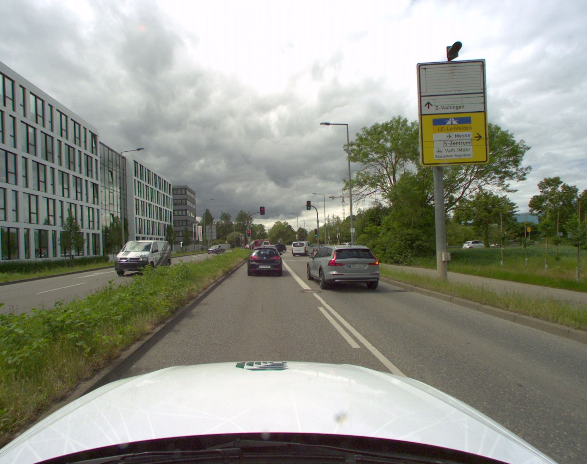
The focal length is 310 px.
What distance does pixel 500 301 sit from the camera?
7138 mm

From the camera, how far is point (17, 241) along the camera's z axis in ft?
88.1

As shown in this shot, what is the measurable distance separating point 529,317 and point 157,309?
22.1 feet

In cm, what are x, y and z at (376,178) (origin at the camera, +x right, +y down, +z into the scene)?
(705, -452, 2856)

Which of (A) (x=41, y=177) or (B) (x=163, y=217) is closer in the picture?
(A) (x=41, y=177)

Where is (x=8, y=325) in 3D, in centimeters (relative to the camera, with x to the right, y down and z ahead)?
(-380, 122, 371)

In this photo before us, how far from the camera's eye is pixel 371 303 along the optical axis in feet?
26.4

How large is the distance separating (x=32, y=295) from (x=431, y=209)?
101 feet

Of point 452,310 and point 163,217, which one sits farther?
point 163,217

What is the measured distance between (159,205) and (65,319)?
2784 inches

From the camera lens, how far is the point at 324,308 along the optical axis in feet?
24.7

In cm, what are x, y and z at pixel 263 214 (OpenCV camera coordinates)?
(-443, -241, 4359)

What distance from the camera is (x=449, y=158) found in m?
11.4

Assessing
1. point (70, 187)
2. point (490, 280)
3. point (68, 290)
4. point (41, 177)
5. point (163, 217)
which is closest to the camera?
point (68, 290)

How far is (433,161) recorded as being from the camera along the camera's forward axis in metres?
11.4

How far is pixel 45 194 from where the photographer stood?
3094cm

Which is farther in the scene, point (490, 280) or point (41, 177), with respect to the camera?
point (41, 177)

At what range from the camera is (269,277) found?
14.5 m

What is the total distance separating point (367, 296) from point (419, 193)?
17238mm

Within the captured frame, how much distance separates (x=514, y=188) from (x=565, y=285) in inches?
696

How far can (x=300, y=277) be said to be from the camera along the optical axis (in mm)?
14537

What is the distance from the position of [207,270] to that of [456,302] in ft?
30.1

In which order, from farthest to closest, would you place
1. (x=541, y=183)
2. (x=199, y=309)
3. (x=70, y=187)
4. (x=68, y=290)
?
(x=541, y=183), (x=70, y=187), (x=68, y=290), (x=199, y=309)
